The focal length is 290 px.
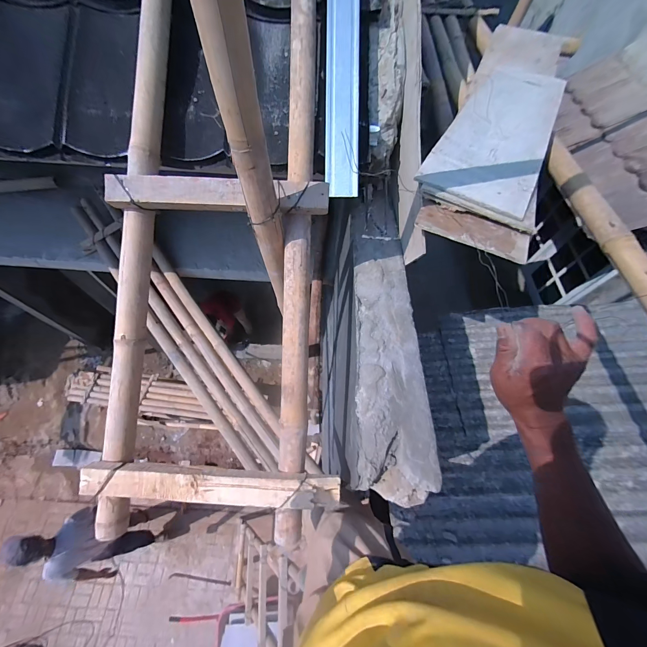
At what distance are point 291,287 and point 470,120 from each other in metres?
0.654

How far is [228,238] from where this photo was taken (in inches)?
58.79

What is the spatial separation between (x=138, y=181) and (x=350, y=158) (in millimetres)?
441

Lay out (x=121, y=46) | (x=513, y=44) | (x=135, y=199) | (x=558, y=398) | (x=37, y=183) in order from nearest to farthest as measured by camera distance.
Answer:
1. (x=558, y=398)
2. (x=135, y=199)
3. (x=121, y=46)
4. (x=513, y=44)
5. (x=37, y=183)

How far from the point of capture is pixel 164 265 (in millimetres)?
1473

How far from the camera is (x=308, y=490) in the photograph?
0.576 m

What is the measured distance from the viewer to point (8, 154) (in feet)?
2.213

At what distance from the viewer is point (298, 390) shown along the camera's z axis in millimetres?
617

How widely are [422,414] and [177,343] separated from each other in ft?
3.806

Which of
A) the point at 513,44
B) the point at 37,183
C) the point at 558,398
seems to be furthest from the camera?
the point at 37,183

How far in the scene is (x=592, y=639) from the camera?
16.7 centimetres

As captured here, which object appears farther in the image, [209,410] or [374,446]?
[209,410]

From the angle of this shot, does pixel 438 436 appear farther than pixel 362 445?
Yes

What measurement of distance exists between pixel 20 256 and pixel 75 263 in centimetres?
25.1

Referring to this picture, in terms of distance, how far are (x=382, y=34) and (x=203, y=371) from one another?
4.340ft

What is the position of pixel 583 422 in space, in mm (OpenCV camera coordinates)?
(968, 368, 1096)

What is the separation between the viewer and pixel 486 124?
0.760 m

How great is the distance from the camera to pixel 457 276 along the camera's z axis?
1362 mm

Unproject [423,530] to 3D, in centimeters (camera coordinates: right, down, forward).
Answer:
(34.6, 71.2, 101.3)

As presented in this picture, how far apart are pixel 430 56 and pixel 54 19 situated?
1.132 metres

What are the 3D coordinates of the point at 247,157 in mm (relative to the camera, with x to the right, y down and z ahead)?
(-115, -253, 448)

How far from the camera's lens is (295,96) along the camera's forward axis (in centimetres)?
62.7

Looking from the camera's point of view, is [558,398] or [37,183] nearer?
[558,398]
